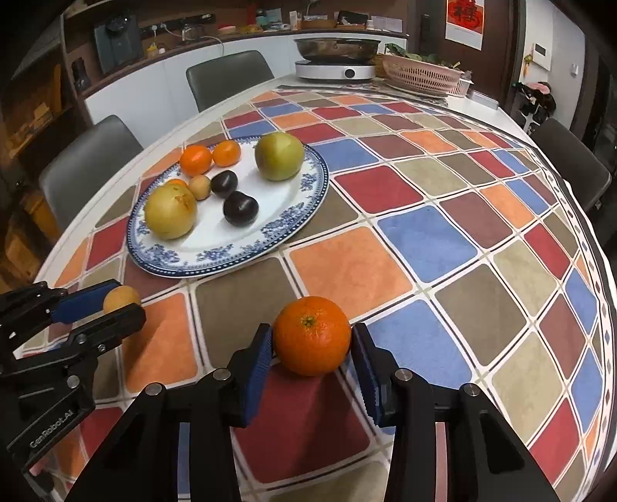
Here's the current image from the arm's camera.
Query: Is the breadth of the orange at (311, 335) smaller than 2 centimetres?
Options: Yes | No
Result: No
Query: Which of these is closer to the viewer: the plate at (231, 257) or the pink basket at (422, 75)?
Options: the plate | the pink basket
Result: the plate
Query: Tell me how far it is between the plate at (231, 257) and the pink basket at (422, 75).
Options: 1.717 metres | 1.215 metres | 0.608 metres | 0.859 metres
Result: 0.608 metres
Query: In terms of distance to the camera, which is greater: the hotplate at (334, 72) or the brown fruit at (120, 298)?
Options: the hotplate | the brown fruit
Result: the hotplate
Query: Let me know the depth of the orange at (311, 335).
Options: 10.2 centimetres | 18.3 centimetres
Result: 10.2 centimetres
